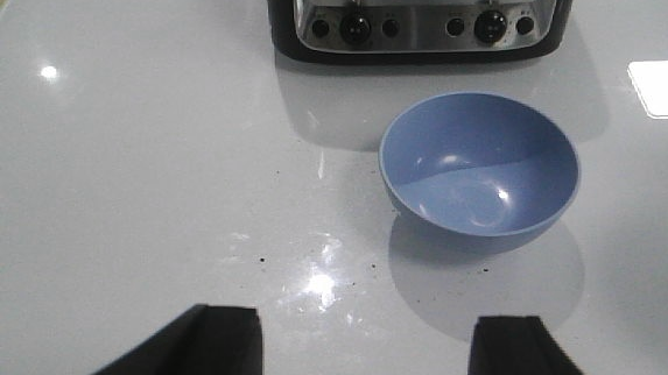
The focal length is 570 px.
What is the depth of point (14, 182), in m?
0.45
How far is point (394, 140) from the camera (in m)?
0.41
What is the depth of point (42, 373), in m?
0.35
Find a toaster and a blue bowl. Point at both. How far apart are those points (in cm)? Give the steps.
Toaster: at (335, 14), depth ≈ 48.5 cm
Blue bowl: at (478, 165), depth ≈ 44.8 cm
Offset across the image ≈ 17.5 cm
Depth offset = 48.5 − 44.8 = 3.7 cm
Total distance = √(offset across the image² + depth offset²) = √(17.5² + 3.7²) = 17.9 cm
